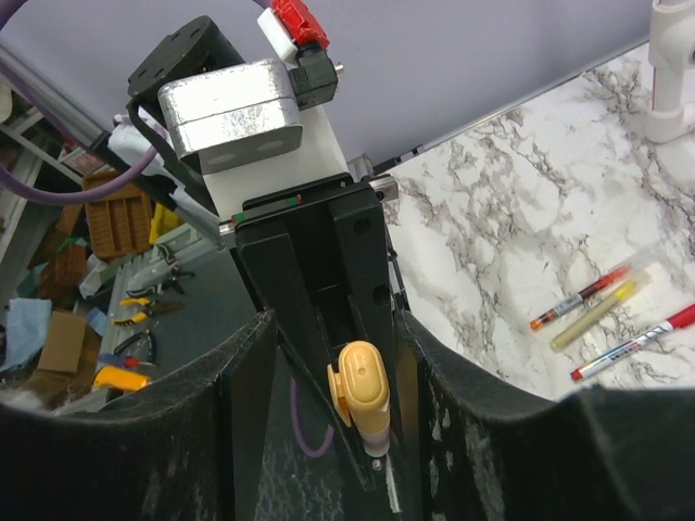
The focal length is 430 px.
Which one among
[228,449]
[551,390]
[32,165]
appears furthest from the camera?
[32,165]

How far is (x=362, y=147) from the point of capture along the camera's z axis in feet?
2.322

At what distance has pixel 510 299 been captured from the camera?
19.07 inches

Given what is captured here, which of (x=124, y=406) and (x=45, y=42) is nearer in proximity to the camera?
(x=124, y=406)

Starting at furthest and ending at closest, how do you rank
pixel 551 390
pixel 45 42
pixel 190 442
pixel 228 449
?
pixel 45 42 > pixel 551 390 > pixel 228 449 > pixel 190 442

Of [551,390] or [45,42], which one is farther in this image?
[45,42]

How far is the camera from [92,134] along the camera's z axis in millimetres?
558

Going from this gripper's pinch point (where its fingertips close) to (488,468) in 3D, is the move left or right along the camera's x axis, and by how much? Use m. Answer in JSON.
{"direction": "right", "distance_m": 0.023}

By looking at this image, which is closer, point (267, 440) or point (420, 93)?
point (267, 440)

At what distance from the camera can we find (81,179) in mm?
2248

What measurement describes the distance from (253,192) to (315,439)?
403 mm

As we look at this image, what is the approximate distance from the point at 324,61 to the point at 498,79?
0.594 metres

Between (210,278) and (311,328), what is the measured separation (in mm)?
609

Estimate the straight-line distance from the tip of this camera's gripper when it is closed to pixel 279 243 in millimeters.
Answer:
39

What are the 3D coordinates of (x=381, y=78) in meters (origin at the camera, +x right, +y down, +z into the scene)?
(0.045, -0.268, 0.615)

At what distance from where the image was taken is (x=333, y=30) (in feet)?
1.813

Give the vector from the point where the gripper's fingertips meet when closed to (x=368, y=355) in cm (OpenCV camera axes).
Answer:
(1.1, 0.9, -1.5)

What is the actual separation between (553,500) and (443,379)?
4.8 centimetres

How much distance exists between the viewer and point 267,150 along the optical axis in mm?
157

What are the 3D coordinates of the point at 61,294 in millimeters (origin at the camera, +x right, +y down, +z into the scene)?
(-1387, 149, 2017)

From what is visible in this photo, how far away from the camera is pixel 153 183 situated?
0.497 metres

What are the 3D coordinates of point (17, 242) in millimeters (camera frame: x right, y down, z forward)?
(-1823, -115, 2303)

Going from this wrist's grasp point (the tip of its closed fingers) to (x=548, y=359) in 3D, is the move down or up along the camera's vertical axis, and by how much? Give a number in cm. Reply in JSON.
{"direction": "down", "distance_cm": 7.9}

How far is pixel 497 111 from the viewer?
2.142ft

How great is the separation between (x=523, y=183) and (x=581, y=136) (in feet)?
0.316

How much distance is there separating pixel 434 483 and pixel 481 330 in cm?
43.4

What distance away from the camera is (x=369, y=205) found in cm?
17.0
